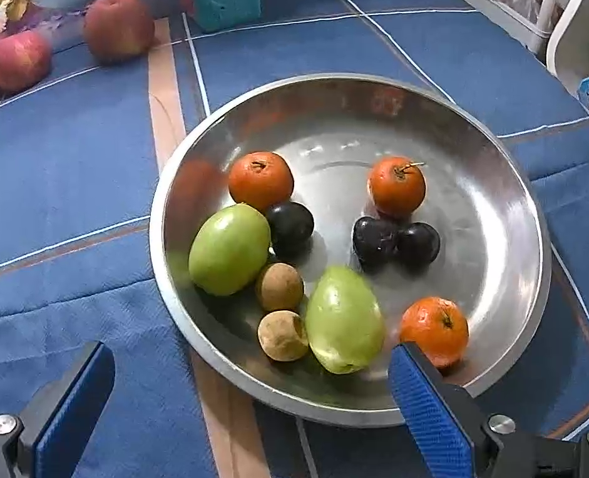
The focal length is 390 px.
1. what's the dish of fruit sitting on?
a blue cloth with stripes
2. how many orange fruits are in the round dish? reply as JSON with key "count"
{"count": 3}
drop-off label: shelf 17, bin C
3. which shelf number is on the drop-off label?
shelf 17
4. What depth does the camera see the round steel bowl at pixel [489, 137] at?
23.2 centimetres.
5. How far away from the viewer does the spot at [59, 457] sit?
6.1 centimetres.
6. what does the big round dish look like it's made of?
It looks like shiny metal, probably stainless steel.
7. What is the depth value of the pale green pear-shaped fruit at pixel [343, 320]?
16.7 centimetres.
